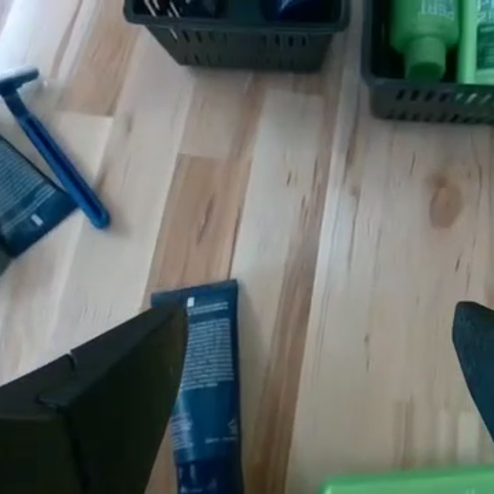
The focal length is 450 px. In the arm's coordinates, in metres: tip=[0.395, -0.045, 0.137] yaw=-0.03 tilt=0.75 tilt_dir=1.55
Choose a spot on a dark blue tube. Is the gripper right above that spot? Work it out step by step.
Dark blue tube: at (206, 438)
Where the gripper would land: (303, 383)
Error right in the picture ≈ -0.043 m
Error up in the picture ≈ -0.025 m
Picture right, in the arm's axes = (cos(yaw), sin(yaw)) = (cos(-0.03), sin(-0.03)) = (1.000, -0.030)
Picture up, in the arm's axes = (-sin(yaw), cos(yaw)) = (0.030, 1.000)
Move = error right × picture right + error up × picture up = -0.043 × (1.000, -0.030) + (-0.025) × (0.030, 1.000) = (-0.044, -0.024) m
Goal = tip + move = (0.395, -0.045) + (-0.044, -0.024) = (0.351, -0.069) m
Length of the move = √((-0.044)² + (-0.024)²) = 0.050 m
Lined up (within 0.02 m)? 0.050 ≥ 0.02, so no
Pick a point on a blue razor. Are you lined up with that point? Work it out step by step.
Blue razor: at (2, 84)
Where the gripper would land: (303, 383)
Error right in the picture ≈ -0.173 m
Error up in the picture ≈ 0.163 m
Picture right, in the arm's axes = (cos(yaw), sin(yaw)) = (cos(-0.03), sin(-0.03)) = (1.000, -0.030)
Picture up, in the arm's axes = (-sin(yaw), cos(yaw)) = (0.030, 1.000)
Move = error right × picture right + error up × picture up = -0.173 × (1.000, -0.030) + 0.163 × (0.030, 1.000) = (-0.168, 0.168) m
Goal = tip + move = (0.395, -0.045) + (-0.168, 0.168) = (0.227, 0.123) m
Length of the move = √((-0.168)² + 0.168²) = 0.238 m
Lined up (within 0.02 m)? 0.238 ≥ 0.02, so no
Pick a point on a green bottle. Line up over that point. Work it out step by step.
Green bottle: at (432, 28)
Where the gripper would land: (303, 383)
Error right in the picture ≈ 0.074 m
Error up in the picture ≈ 0.182 m
Picture right, in the arm's axes = (cos(yaw), sin(yaw)) = (cos(-0.03), sin(-0.03)) = (1.000, -0.030)
Picture up, in the arm's axes = (-sin(yaw), cos(yaw)) = (0.030, 1.000)
Move = error right × picture right + error up × picture up = 0.074 × (1.000, -0.030) + 0.182 × (0.030, 1.000) = (0.079, 0.180) m
Goal = tip + move = (0.395, -0.045) + (0.079, 0.180) = (0.474, 0.135) m
Length of the move = √(0.079² + 0.180²) = 0.197 m
Lined up before the move (within 0.02 m)? 0.197 ≥ 0.02, so no
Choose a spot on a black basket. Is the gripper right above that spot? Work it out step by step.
Black basket: at (238, 40)
Where the gripper would land: (303, 383)
Error right in the picture ≈ -0.033 m
Error up in the picture ≈ 0.166 m
Picture right, in the arm's axes = (cos(yaw), sin(yaw)) = (cos(-0.03), sin(-0.03)) = (1.000, -0.030)
Picture up, in the arm's axes = (-sin(yaw), cos(yaw)) = (0.030, 1.000)
Move = error right × picture right + error up × picture up = -0.033 × (1.000, -0.030) + 0.166 × (0.030, 1.000) = (-0.028, 0.167) m
Goal = tip + move = (0.395, -0.045) + (-0.028, 0.167) = (0.367, 0.122) m
Length of the move = √((-0.028)² + 0.167²) = 0.169 m
Lined up (within 0.02 m)? 0.169 ≥ 0.02, so no
